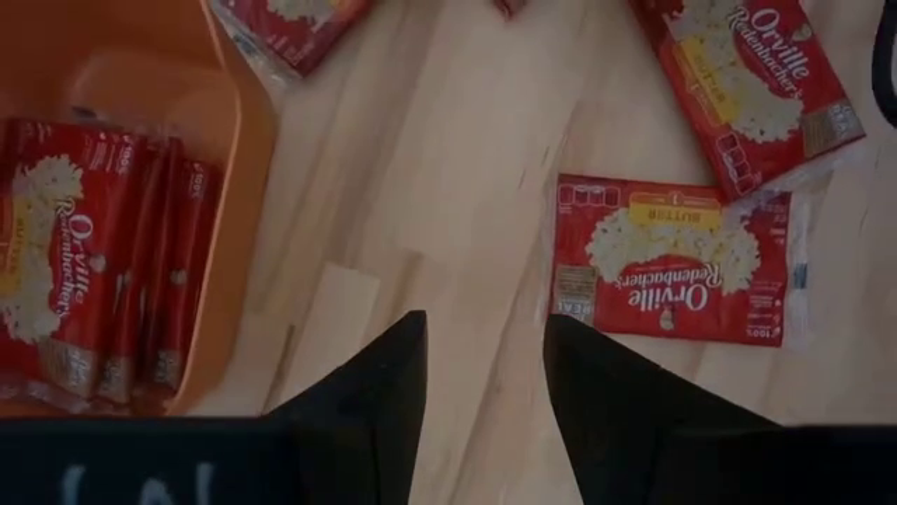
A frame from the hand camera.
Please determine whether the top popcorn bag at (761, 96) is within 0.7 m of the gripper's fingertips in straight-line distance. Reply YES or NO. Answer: YES.
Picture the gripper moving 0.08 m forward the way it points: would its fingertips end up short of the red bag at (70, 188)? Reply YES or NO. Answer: YES.
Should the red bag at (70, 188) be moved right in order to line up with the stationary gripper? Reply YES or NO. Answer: YES.
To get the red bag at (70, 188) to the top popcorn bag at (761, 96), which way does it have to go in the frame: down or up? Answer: Up.
